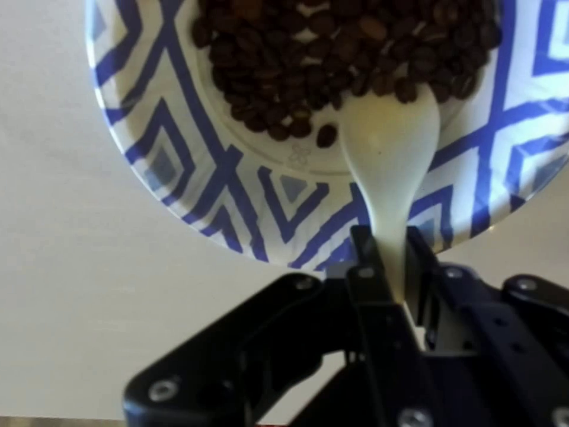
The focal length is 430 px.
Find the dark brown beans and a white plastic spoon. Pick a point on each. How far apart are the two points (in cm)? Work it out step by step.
Dark brown beans: pixel (289, 71), depth ≈ 15.7 cm
White plastic spoon: pixel (389, 142), depth ≈ 16.1 cm
Offset in the image plane ≈ 4.5 cm
Depth offset = 16.1 - 15.7 = 0.4 cm
Distance = √(offset in the image plane² + depth offset²) = √(4.5² + 0.4²) = 4.5 cm
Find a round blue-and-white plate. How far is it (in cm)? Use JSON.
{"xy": [277, 231], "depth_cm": 17.5}
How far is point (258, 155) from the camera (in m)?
0.175
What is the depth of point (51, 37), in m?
0.152
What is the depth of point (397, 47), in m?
0.151
